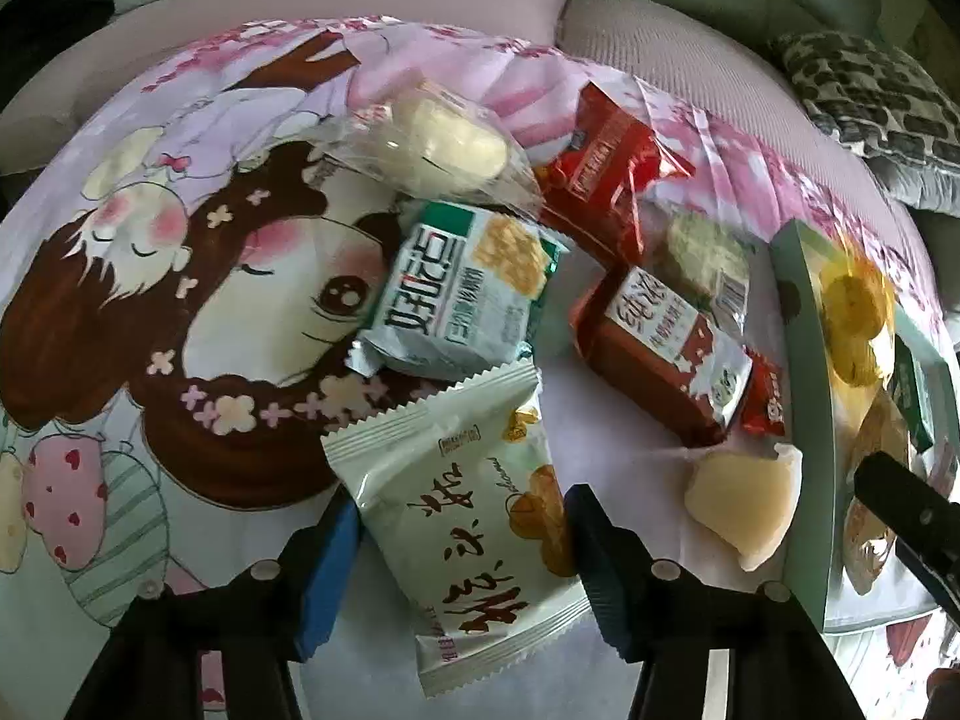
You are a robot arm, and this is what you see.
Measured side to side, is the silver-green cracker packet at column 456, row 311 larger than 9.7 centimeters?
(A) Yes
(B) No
(B) No

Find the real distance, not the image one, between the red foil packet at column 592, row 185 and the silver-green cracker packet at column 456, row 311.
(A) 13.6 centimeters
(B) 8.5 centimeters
(B) 8.5 centimeters

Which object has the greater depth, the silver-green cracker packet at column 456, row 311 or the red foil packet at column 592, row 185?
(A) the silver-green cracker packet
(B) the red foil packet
(B) the red foil packet

